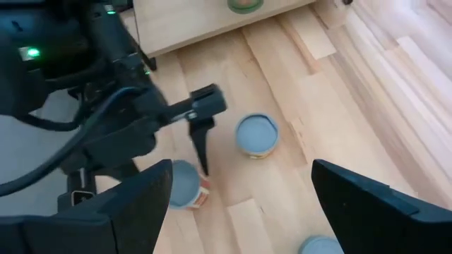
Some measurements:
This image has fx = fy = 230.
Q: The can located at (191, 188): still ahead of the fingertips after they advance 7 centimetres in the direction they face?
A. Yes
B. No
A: A
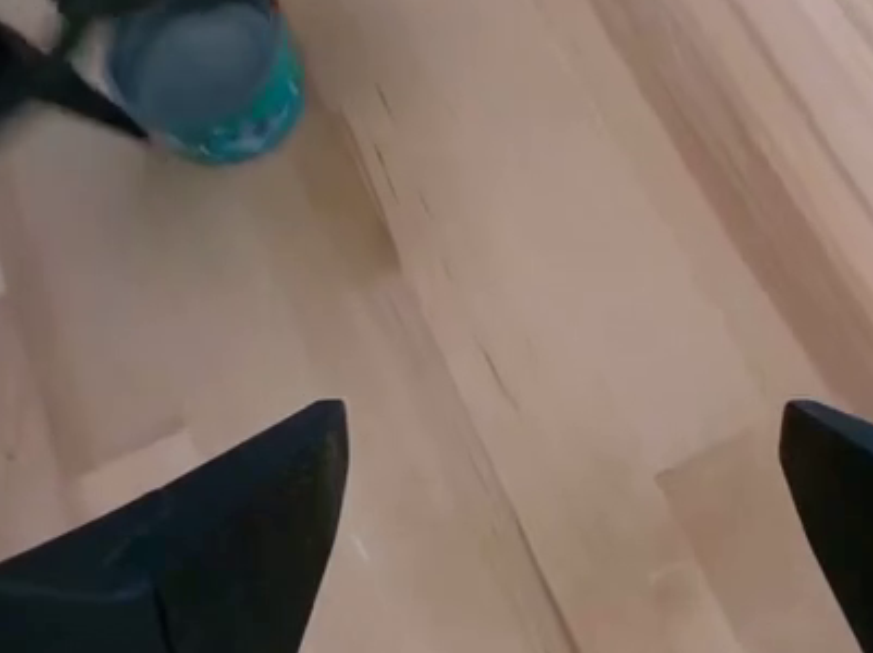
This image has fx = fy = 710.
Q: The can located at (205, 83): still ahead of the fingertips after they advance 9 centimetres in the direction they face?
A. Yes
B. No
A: A
